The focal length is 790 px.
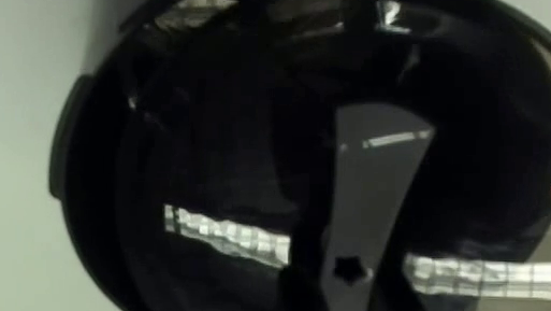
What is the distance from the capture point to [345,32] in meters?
0.152

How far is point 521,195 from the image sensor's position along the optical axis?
16.4 cm

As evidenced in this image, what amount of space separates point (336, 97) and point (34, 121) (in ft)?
0.433

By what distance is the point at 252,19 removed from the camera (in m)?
0.150

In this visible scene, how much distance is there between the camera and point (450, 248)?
166 millimetres

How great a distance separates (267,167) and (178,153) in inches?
0.72

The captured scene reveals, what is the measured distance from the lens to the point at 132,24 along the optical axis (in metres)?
0.152

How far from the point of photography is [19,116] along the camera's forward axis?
0.251m

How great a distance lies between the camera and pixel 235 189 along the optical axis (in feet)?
0.534

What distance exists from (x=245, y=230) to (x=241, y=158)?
0.64 inches

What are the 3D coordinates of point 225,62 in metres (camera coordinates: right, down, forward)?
(-0.010, -0.018, 0.153)

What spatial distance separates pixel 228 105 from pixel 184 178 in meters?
0.018

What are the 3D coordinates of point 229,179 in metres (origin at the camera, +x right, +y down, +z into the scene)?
(-0.010, 0.005, 0.162)

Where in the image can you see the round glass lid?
(243, 142)

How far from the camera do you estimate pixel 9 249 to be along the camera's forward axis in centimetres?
28.2

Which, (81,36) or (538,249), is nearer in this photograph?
(538,249)
